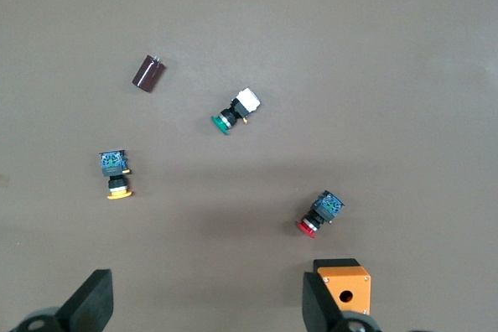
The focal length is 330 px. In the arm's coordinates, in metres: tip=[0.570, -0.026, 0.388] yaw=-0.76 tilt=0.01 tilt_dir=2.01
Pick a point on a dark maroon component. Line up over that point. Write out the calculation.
Dark maroon component: at (148, 75)
Spot straight below the gripper: (226, 170)
Offset right in the image ≈ -0.118 m
Offset up in the image ≈ 0.155 m
Image right, in the arm's axes = (cos(yaw), sin(yaw)) = (cos(-0.76), sin(-0.76)) = (0.725, -0.689)
Image up, in the arm's axes = (-sin(yaw), cos(yaw)) = (0.689, 0.725)
Move = offset right · image right + offset up · image up = -0.118 · (0.725, -0.689) + 0.155 · (0.689, 0.725) = (0.021, 0.194) m
New position = tip + move = (0.570, -0.026) + (0.021, 0.194) = (0.591, 0.168) m
Length of the move = √(0.021² + 0.194²) = 0.195 m
Lined up before the move (within 0.02 m)? 0.195 ≥ 0.02, so no
